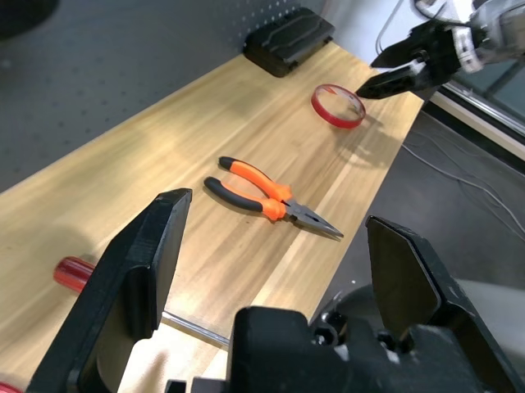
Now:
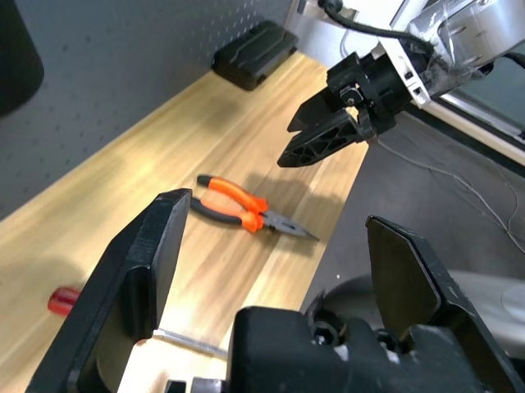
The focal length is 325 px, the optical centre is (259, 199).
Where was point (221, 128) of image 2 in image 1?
[248, 113]
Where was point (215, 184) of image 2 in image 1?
[237, 168]
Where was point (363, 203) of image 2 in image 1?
[386, 209]
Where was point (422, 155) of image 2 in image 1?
[451, 166]
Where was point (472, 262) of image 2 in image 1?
[498, 281]
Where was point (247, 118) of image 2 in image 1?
[275, 104]
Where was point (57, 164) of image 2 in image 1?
[76, 131]
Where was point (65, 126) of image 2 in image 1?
[87, 91]
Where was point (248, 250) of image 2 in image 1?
[267, 238]
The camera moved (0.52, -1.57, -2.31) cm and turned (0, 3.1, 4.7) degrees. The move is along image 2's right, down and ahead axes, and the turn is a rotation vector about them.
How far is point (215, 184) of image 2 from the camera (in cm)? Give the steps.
In image 1: (237, 168)
Lens distortion: small
Corrected for the turn = (237, 168) rotated by (0, -3.1, -4.7) degrees = (217, 170)
Shift in y = 170 - 184 = -14 px
Pixels from centre = 170 - 199 = -29 px
Depth = (focal length * move down - pixels from centre * move ahead) / shift = (325 * (-1.57) - (-29) * (-2.31)) / (-14) = (-510.25 - 66.99) / (-14) = -577.24 / (-14) = 41.2 cm
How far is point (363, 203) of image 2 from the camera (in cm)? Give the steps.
In image 1: (386, 209)
Lens distortion: small
Corrected for the turn = (386, 209) rotated by (0, -3.1, -4.7) degrees = (367, 199)
Shift in x = 367 - 363 = 4 px, too small to triangulate
Estimated depth ~ 136.5 cm
